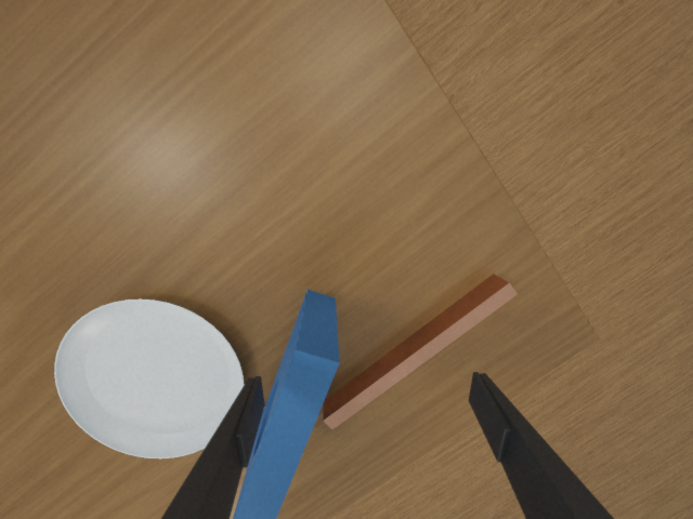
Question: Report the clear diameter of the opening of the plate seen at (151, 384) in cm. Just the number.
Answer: 14

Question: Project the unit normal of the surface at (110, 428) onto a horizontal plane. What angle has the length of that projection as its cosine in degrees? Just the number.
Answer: 55

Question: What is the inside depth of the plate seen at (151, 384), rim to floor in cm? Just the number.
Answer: 1

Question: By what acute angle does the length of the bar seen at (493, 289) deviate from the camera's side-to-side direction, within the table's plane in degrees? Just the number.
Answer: 39

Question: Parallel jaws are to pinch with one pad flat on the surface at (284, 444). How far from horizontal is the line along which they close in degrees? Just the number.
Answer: 90

